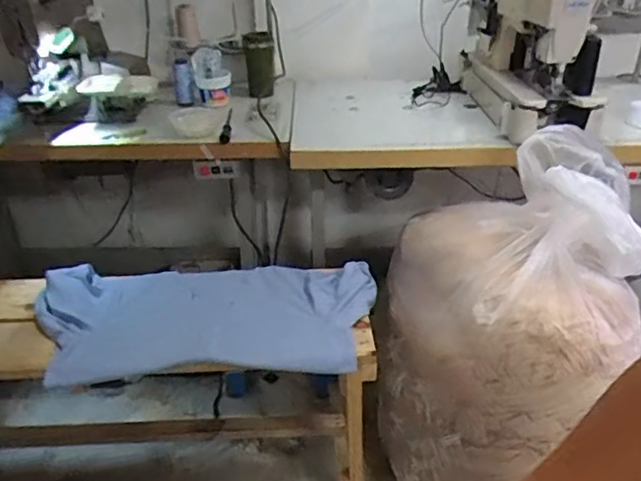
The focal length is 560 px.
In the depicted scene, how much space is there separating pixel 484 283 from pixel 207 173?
2.263 feet

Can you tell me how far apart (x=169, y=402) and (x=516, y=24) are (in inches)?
52.44

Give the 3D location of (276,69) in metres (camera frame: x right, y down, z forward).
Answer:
(-0.117, -0.458, 1.505)

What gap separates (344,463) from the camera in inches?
50.81

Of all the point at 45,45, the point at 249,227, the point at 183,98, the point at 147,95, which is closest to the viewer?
the point at 45,45

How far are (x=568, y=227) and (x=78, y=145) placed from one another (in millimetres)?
1057

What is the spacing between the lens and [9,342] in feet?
3.598

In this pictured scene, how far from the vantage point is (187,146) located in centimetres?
129.8

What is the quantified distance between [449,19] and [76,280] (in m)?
1.213

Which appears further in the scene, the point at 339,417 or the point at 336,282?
the point at 339,417

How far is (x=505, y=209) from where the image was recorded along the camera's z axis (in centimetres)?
115.8

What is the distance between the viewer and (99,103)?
1.369 metres

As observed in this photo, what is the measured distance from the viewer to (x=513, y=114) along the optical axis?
1.260 m

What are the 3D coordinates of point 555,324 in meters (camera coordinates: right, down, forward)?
(0.381, 0.136, 0.912)

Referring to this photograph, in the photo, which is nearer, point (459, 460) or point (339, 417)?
point (459, 460)

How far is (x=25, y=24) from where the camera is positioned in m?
1.158

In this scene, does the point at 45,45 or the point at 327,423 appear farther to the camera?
the point at 327,423

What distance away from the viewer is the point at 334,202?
1926 millimetres

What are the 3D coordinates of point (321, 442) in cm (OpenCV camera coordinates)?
(0.3, 51.9, 144.8)

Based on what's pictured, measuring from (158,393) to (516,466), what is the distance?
40.04 inches

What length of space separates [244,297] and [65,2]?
84.3cm

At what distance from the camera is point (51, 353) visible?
3.538 feet

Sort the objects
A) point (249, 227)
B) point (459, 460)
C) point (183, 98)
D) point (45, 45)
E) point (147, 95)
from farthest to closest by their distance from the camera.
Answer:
point (249, 227) → point (183, 98) → point (147, 95) → point (45, 45) → point (459, 460)
